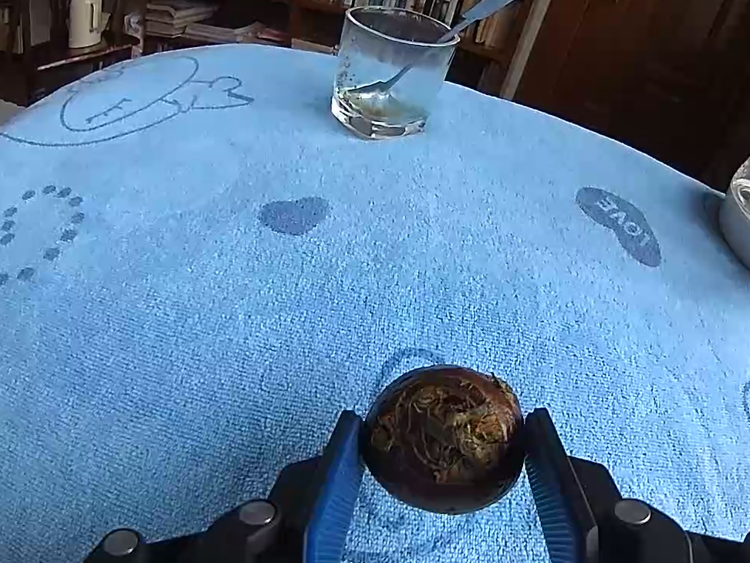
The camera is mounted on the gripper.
For the blue towel cloth @ (141, 293) versus the spoon @ (487, 7), the deeper object is the spoon.
In reality, the dark brown round fruit @ (444, 452) is 3.9 cm wide.
